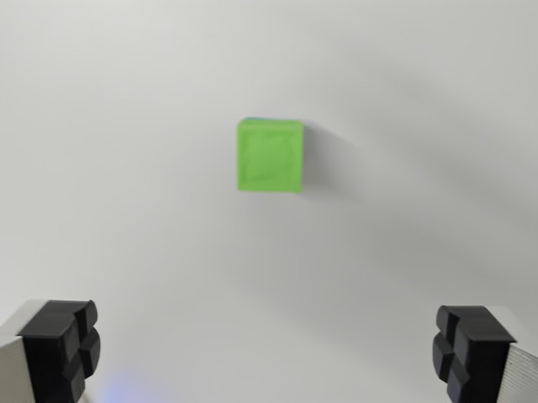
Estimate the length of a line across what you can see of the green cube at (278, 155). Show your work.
True span ≈ 5.3 cm
Endpoints: (237, 154), (302, 156)
Apparent span = √((302 - 237)² + (156 - 154)²) = 65 px
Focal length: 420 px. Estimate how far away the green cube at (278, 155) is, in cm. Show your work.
Distance = focal length × true span / apparent span = 420 × 5.3 / 65 = 34.2 cm
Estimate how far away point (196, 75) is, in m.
0.43
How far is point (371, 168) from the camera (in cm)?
45.2
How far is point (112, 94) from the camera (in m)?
0.43
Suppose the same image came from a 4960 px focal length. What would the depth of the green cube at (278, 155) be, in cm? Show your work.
Distance = focal length × true span / apparent span = 4960 × 5.3 / 65 = 404.4 cm
